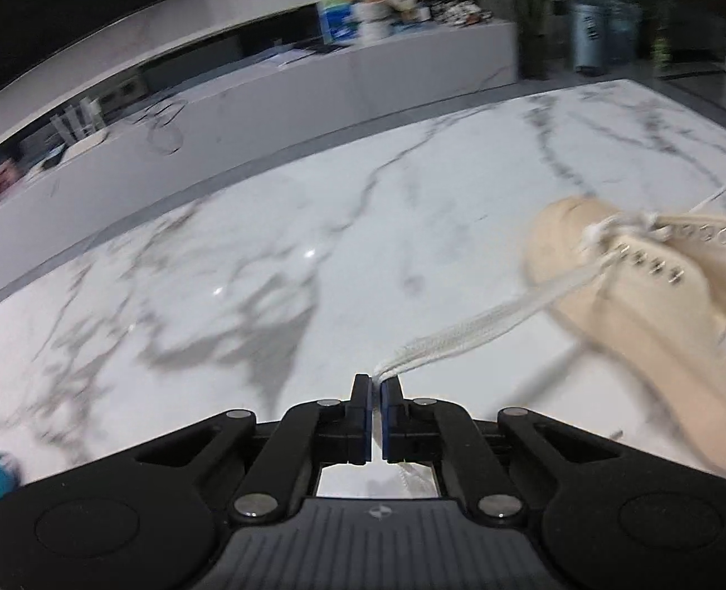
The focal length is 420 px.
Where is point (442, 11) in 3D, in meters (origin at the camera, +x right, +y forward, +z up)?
(0.336, 1.488, 1.237)

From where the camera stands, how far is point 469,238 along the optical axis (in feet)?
1.178

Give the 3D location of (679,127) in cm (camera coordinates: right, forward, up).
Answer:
(48.7, 46.4, 25.7)

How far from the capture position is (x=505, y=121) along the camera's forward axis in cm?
51.7

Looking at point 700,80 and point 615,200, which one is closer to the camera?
point 615,200

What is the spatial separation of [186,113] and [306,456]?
1.454m

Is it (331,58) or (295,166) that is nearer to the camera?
(295,166)

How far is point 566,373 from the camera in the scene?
25.2cm

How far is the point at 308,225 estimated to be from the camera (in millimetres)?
414

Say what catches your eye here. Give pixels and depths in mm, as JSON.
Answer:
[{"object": "white marble table", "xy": [266, 269], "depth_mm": 375}, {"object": "beige canvas shoe", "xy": [673, 314], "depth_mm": 181}]

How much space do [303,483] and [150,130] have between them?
1.465 m

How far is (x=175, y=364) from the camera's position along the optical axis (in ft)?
1.032

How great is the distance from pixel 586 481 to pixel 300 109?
5.060ft

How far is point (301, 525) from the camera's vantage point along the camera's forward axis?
0.181 feet

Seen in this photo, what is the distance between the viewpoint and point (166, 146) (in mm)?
1265

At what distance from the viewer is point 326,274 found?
0.359 metres

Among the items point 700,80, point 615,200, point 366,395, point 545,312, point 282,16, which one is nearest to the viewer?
point 366,395

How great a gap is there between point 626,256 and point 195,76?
1.707 meters
